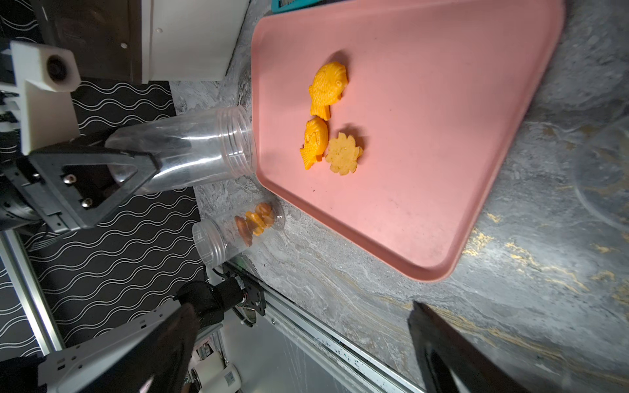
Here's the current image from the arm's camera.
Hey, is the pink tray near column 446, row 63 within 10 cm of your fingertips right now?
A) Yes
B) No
B)
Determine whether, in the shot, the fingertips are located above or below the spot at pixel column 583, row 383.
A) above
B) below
A)
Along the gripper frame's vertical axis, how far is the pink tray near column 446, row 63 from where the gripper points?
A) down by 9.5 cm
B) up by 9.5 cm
B)
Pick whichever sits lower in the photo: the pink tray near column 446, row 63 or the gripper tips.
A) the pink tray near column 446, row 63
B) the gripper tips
B)
